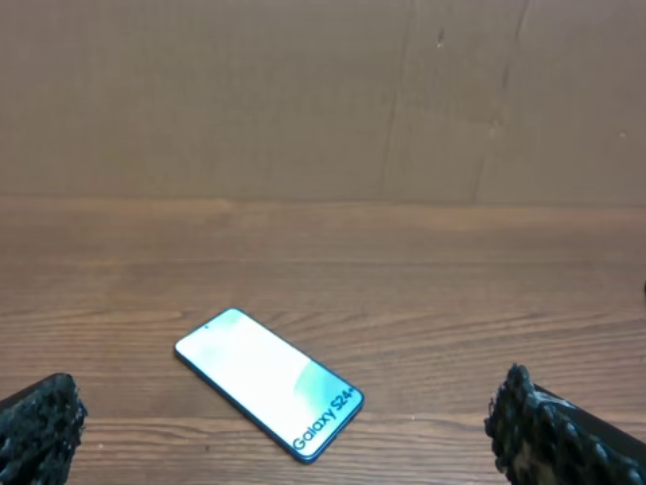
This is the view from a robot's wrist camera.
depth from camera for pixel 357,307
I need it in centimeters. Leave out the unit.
44.8
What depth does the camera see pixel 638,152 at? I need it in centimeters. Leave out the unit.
67.4
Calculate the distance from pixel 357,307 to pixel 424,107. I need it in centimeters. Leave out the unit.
31.4
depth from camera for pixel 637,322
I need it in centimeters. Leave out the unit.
46.5
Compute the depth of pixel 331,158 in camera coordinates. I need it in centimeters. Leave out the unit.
62.7
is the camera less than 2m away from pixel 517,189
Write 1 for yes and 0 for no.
1
